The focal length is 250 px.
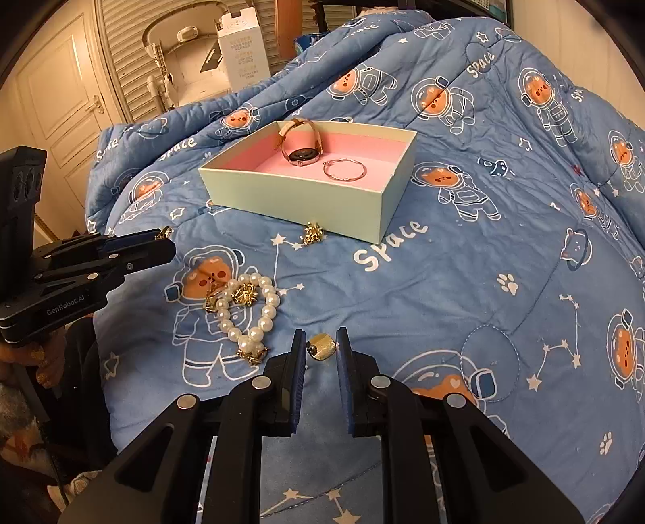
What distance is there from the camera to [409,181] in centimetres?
24.9

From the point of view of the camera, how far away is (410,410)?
0.062 metres

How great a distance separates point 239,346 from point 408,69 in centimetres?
41.8

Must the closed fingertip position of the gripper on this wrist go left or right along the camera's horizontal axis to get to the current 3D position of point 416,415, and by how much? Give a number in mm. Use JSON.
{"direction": "right", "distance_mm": 26}

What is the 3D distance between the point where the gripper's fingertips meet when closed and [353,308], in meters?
0.041

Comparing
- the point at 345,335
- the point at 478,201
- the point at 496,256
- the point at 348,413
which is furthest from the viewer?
the point at 478,201

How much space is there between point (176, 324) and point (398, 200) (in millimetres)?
216

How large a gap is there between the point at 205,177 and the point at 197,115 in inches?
8.80

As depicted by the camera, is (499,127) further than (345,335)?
Yes

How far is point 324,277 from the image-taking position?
7.10 inches

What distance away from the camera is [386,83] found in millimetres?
291

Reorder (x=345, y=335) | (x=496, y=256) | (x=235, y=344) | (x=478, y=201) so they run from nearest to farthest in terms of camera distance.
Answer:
(x=345, y=335) < (x=235, y=344) < (x=496, y=256) < (x=478, y=201)

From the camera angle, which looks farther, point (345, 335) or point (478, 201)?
point (478, 201)

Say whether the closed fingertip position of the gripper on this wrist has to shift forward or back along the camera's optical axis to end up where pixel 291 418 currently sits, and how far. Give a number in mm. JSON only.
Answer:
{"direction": "back", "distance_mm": 61}

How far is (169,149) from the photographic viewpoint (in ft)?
1.122

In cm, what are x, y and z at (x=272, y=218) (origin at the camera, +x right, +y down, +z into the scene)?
(-4.8, -5.2, 23.1)

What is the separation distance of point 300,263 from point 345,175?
0.452 ft

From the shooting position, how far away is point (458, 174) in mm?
252

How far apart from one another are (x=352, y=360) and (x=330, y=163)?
0.856ft

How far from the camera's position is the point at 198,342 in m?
0.153

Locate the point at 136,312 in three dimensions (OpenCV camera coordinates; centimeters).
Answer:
(-16.1, 3.6, 16.8)

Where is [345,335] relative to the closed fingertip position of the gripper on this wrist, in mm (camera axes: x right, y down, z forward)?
(10, -7, -17)

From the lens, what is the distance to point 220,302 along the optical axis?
0.170 meters

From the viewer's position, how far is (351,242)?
0.658ft

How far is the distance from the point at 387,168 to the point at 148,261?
261mm

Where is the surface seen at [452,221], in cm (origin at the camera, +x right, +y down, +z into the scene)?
(11.9, -4.7, 20.2)
